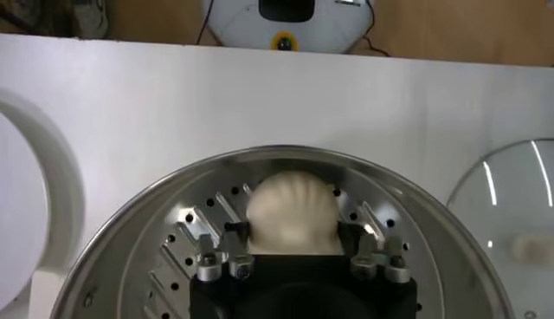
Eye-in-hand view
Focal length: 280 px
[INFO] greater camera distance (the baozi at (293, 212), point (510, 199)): Point (510, 199)
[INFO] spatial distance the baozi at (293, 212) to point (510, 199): 0.36 meters
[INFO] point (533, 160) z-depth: 0.39 meters
